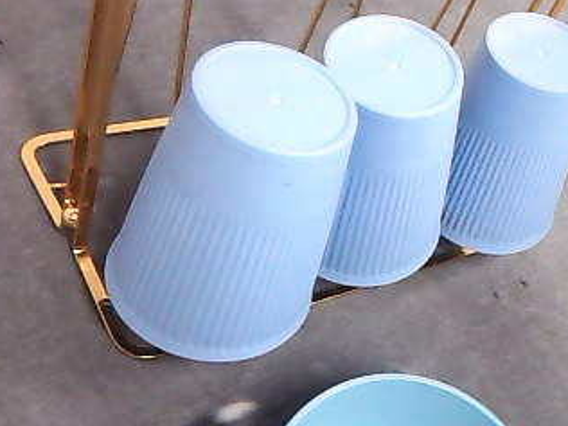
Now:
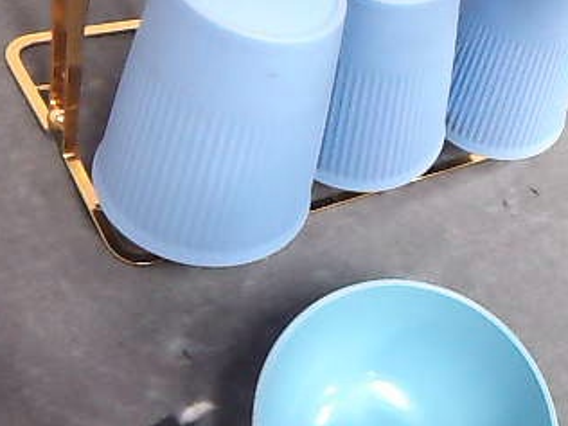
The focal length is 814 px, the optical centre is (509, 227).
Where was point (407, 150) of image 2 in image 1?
[405, 247]
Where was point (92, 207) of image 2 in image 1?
[100, 302]
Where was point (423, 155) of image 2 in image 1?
[420, 252]
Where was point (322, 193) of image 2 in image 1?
[322, 287]
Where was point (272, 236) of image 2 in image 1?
[276, 332]
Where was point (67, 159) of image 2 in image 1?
[77, 255]
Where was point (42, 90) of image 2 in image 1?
[55, 188]
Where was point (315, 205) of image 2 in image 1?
[315, 299]
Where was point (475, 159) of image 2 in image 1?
[467, 252]
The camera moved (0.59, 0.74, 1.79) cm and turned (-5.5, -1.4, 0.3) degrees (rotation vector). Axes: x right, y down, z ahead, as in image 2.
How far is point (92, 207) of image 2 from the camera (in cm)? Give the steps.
In image 1: (100, 302)
Lens distortion: small
Without the rotation = (100, 302) rotated by (5.5, 1.4, -0.3) degrees = (126, 225)
Disparity in x = 126 − 92 = 34 px
Pixels from centre = 126 − 509 = -383 px
Depth = (focal length × move right − pixels from centre × move ahead) ÷ disparity = (814 × 0.59 − (-383) × 1.79) ÷ 34 = (480.26 − (-685.57)) ÷ 34 = 1165.83 ÷ 34 = 34.3 cm
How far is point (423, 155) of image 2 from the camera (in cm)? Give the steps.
In image 1: (420, 252)
Lens distortion: small
Without the rotation = (420, 252) rotated by (5.5, 1.4, -0.3) degrees = (440, 174)
Disparity in y = 174 − 155 = 19 px
Pixels from centre = 174 − 227 = -53 px
Depth = (focal length × move down − pixels from centre × move ahead) ÷ disparity = (814 × 0.74 − (-53) × 1.79) ÷ 19 = (602.36 − (-94.87)) ÷ 19 = 697.23 ÷ 19 = 36.7 cm
